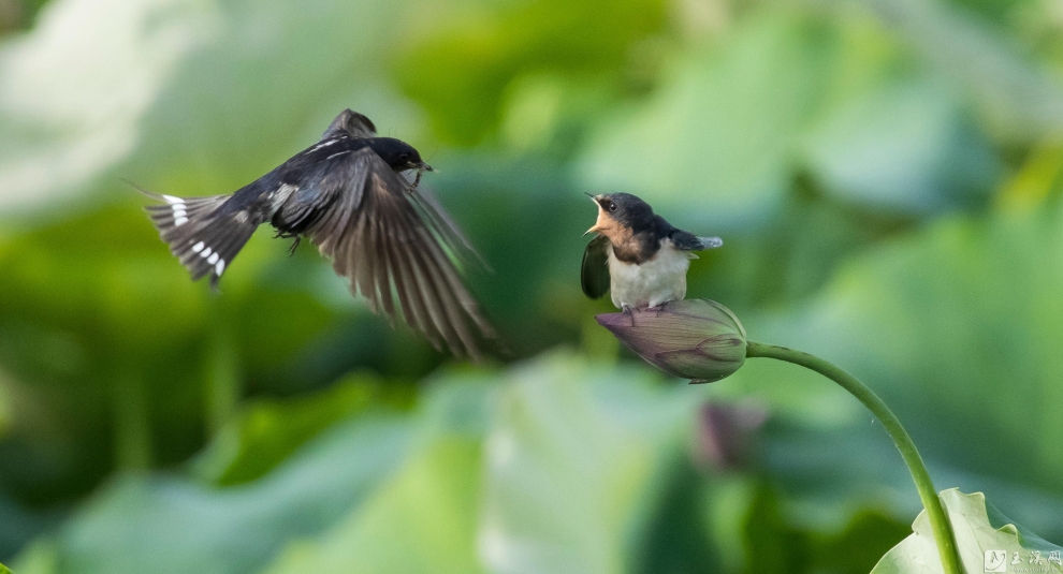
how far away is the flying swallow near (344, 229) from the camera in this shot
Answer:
0.927 m
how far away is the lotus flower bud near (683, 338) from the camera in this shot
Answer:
0.903 m
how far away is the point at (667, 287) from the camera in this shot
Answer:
0.866 m
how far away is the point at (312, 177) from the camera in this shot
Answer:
0.950 m
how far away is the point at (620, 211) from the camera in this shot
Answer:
0.868 m
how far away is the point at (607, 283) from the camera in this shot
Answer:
0.897 m
